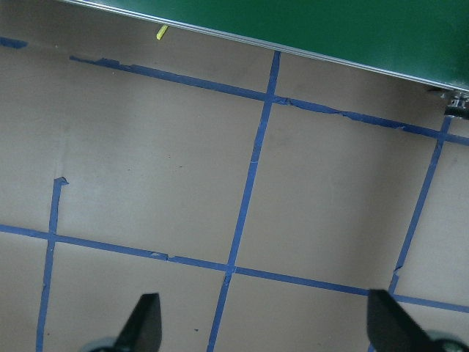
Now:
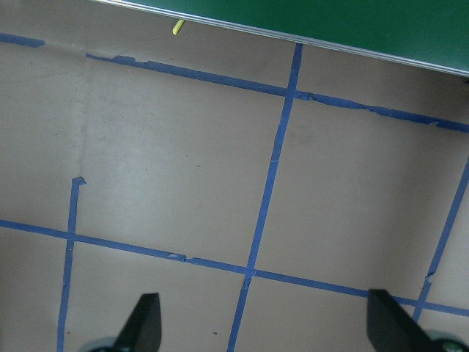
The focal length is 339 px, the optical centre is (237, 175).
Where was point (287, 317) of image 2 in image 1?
[266, 312]
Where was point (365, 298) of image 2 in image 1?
[339, 292]
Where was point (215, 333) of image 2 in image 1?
[196, 330]
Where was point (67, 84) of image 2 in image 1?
[50, 85]
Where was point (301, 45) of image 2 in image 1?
[279, 53]
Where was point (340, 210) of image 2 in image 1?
[315, 208]
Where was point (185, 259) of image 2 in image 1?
[167, 258]
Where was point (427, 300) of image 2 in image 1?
[395, 292]
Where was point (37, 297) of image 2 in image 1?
[16, 299]
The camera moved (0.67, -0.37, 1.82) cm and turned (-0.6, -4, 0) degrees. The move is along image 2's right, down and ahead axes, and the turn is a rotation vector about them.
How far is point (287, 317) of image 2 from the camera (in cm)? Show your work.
Same point in image 1: (266, 312)
Lens distortion: small
Without the rotation = (266, 312) rotated by (0.6, 4, 0) degrees = (290, 309)
Shift in y = 309 - 317 = -8 px, too small to triangulate
Depth by eye ≈ 48.3 cm
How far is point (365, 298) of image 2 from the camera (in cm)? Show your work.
Same point in image 1: (339, 292)
Lens distortion: small
Without the rotation = (339, 292) rotated by (0.6, 4, 0) degrees = (365, 291)
Shift in y = 291 - 298 = -7 px, too small to triangulate
Depth by eye ≈ 47.4 cm
